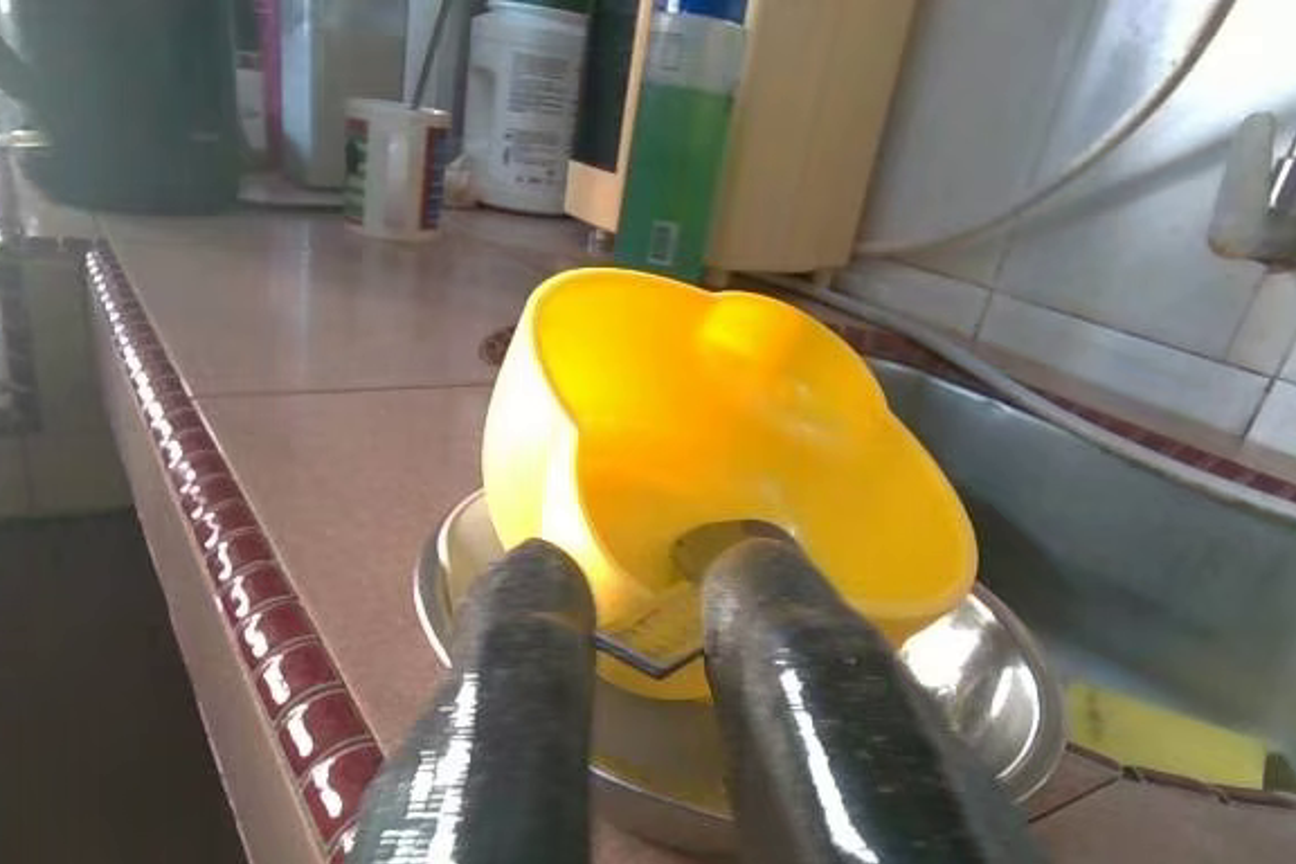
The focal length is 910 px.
Input: check: width of the cup @ 394,140 < 15 centimeters? Answer yes or no.
Output: yes
Input: Depth estimate for the cup @ 394,140, please. Reply in plain English.
Output: The depth of the cup @ 394,140 is 65.4 centimeters.
